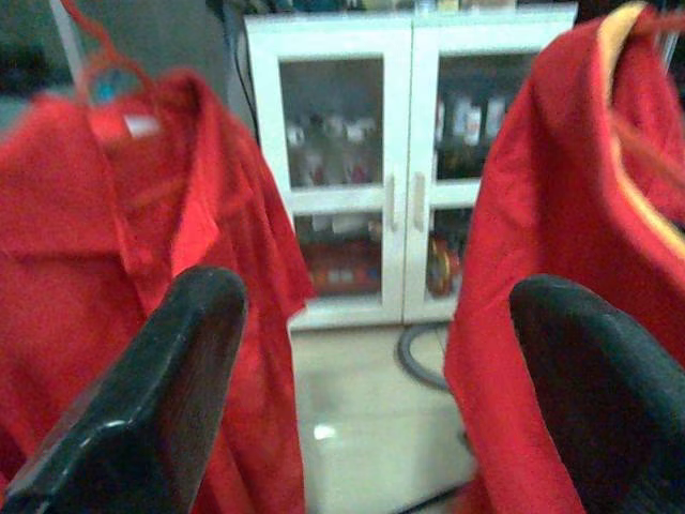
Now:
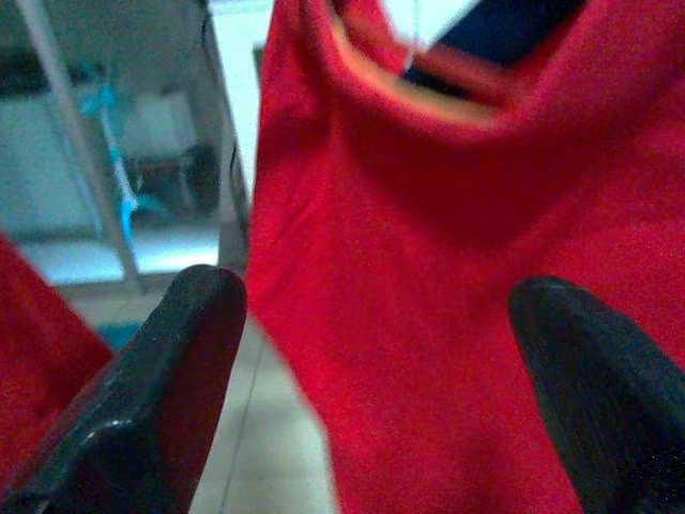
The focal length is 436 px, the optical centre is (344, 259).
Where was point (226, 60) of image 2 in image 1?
[258, 74]
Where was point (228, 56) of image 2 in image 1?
[260, 71]
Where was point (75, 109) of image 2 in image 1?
hidden
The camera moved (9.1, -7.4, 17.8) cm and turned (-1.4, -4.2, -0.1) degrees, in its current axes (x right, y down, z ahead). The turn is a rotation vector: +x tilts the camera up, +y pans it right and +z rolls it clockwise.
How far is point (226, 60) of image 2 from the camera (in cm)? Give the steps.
Same point in image 1: (258, 74)
Lens distortion: small
Without the rotation = (258, 74) rotated by (1.4, 4.2, 0.1) degrees = (290, 63)
Parallax in x = 290 - 226 = 64 px
Pixels from centre = 290 - 344 = -54 px
Depth = (focal length * move right - pixels from centre * move ahead) / parallax = (436 * 9.1 - (-54) * 17.8) / 64 = (3967.6 - (-961.2)) / 64 = 4928.8 / 64 = 77.0 cm
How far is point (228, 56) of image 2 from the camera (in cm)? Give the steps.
Same point in image 1: (260, 71)
Lens distortion: small
Without the rotation = (260, 71) rotated by (1.4, 4.2, 0.1) degrees = (292, 60)
Parallax in x = 292 - 228 = 64 px
Pixels from centre = 292 - 344 = -52 px
Depth = (focal length * move right - pixels from centre * move ahead) / parallax = (436 * 9.1 - (-52) * 17.8) / 64 = (3967.6 - (-925.6)) / 64 = 4893.2 / 64 = 76.5 cm
